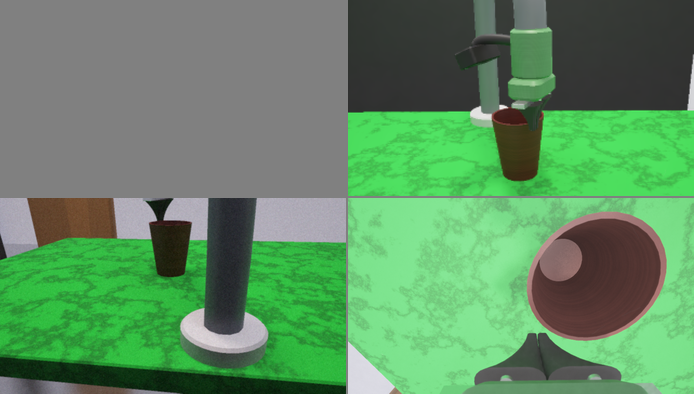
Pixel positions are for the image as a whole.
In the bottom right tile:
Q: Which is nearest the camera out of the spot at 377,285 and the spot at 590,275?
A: spot at 590,275
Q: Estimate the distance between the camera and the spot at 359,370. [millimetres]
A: 1623
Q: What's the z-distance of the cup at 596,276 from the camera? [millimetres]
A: 141
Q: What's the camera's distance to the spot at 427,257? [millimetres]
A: 180
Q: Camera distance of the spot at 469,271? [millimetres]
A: 185
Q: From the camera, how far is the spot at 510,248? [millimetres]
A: 172
